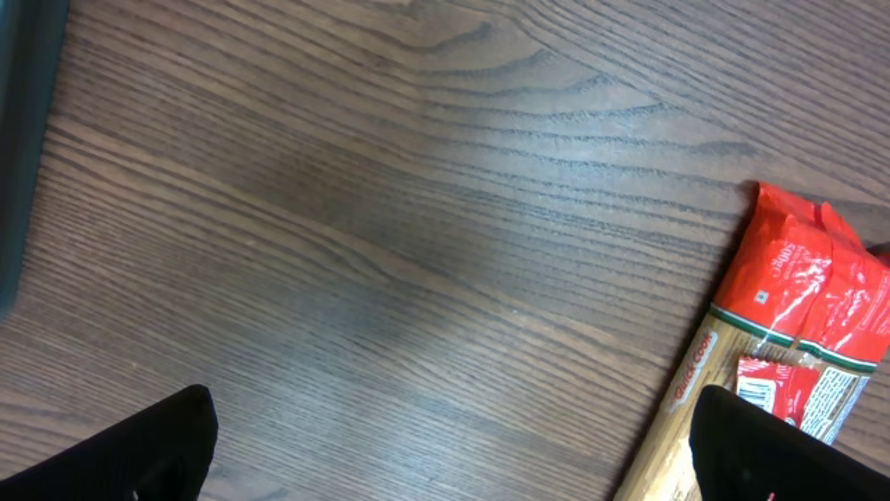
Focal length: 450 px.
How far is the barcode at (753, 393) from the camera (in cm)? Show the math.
True size ≈ 1.6 cm
Opposite edges: (737, 391), (773, 397)
Size in pixels = sqrt((773 - 737)^2 + (397 - 391)^2) = 36 px
Depth = focal length * true size / size in pixels = 450 * 1.6 / 36 = 20.0 cm
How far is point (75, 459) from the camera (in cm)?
6.4
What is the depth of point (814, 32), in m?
0.214
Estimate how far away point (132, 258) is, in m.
0.241
